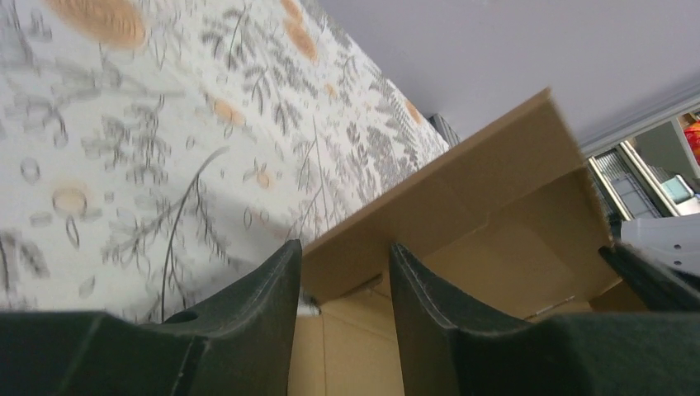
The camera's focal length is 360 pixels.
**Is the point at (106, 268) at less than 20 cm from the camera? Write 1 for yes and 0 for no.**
1

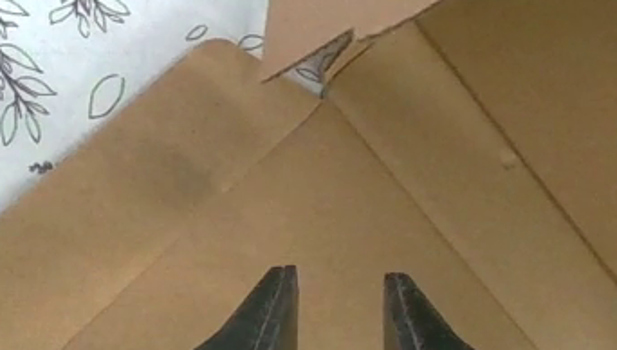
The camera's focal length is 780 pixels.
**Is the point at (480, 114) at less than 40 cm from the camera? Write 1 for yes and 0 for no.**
1

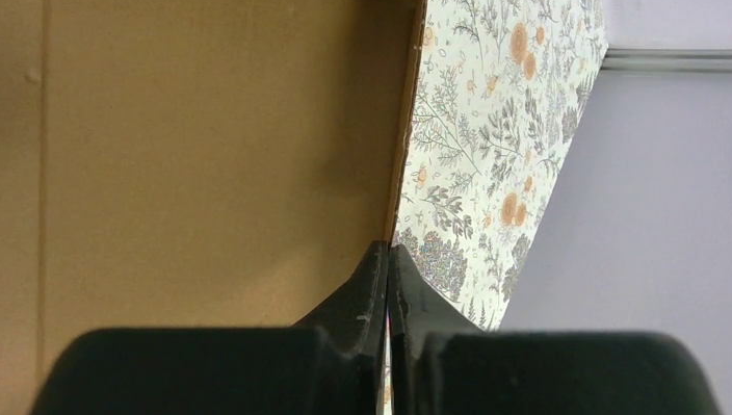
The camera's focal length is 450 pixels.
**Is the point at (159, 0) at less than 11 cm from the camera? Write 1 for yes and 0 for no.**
0

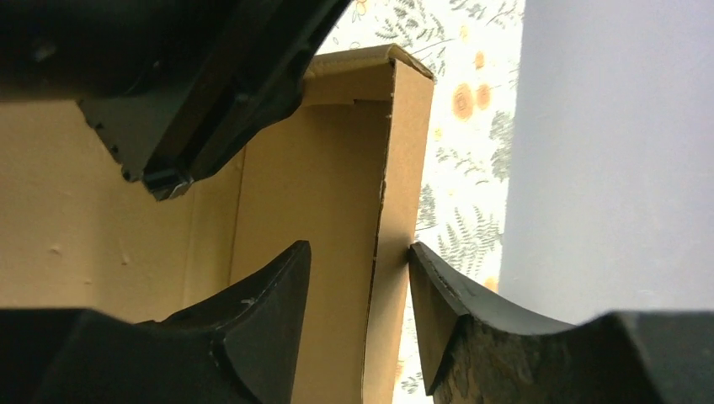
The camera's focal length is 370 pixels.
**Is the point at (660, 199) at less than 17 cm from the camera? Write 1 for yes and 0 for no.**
0

